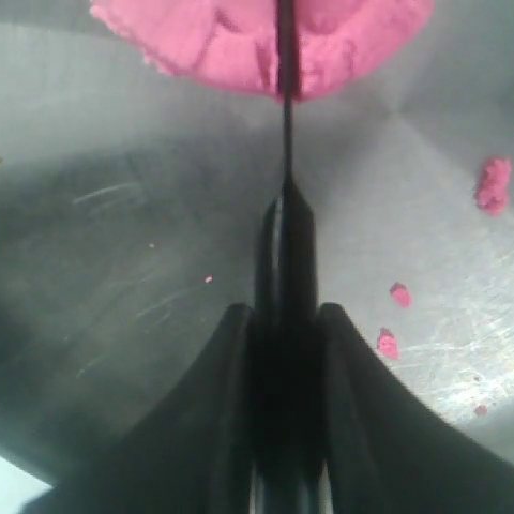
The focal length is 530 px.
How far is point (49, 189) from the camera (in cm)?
12.1
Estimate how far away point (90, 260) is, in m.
0.130
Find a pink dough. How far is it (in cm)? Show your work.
Location: (492, 193)
Edges: (491, 214), (496, 159)
Size in pixels = √((496 - 491)² + (214 - 159)²) = 55 px
Real size ≈ 1.5 cm
Depth = focal length × real size / size in pixels = 530 × 1.5 / 55 = 14.5 cm
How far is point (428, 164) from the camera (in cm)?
13.2
